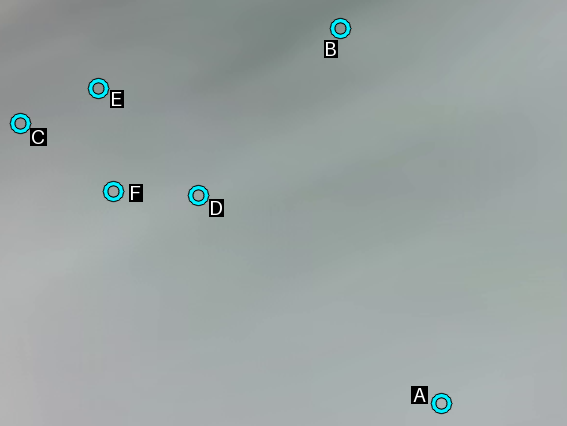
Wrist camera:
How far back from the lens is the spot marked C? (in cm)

55.2

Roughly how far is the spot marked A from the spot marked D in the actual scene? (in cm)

15.3

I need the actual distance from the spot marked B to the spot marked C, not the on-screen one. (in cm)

15.9

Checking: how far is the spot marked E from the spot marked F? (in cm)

8.3

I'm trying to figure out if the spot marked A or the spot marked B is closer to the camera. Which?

spot marked A

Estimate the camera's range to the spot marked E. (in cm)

54.7

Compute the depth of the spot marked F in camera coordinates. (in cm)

48.2

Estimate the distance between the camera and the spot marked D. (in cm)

45.7

